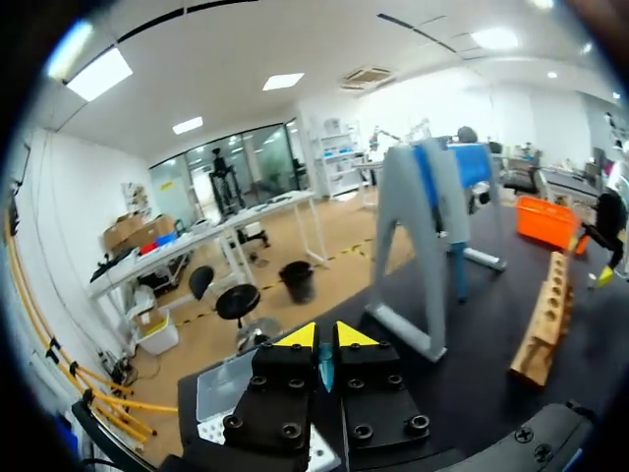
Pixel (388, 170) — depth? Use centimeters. 20.4
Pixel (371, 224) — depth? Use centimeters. 278.2
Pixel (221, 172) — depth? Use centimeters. 249.8
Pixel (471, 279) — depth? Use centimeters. 35.7
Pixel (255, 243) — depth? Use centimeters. 318.6
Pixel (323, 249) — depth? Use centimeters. 197.7
